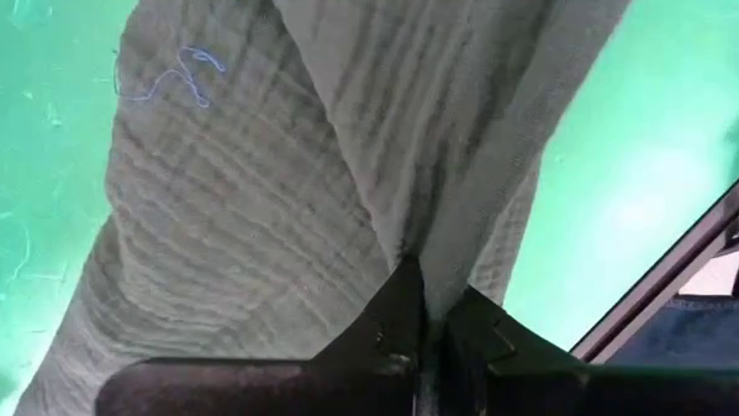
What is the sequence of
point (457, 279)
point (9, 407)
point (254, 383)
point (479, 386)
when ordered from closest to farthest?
point (254, 383)
point (479, 386)
point (457, 279)
point (9, 407)

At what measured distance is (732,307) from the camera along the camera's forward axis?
360 mm

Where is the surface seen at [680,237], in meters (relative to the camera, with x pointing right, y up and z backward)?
(0.141, -0.013, -0.178)

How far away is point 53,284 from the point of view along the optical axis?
17.2 centimetres

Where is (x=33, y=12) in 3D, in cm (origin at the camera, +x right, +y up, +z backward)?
(-11.7, 6.8, -13.8)

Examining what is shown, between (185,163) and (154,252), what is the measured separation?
3.6 cm

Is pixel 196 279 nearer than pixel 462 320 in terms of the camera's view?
No

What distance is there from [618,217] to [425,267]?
0.402ft

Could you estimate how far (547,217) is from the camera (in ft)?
0.566

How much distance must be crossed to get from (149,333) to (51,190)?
7.0cm

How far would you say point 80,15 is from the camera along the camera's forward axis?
0.140 m

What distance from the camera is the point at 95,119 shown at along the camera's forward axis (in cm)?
15.1

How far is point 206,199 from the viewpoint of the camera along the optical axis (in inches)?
5.93

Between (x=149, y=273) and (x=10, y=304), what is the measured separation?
0.078 m

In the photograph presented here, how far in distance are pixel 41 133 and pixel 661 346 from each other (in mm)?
503

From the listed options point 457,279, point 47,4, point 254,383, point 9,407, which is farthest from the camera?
point 9,407

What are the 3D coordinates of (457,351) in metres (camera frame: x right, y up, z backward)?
(0.015, -0.024, -0.068)

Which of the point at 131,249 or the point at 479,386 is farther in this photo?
the point at 131,249

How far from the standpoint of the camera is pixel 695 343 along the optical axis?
0.369 metres

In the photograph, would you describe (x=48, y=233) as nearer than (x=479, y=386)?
No

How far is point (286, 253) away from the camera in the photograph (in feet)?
0.519

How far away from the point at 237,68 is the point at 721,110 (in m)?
0.190

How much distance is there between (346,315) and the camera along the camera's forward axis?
0.527 feet
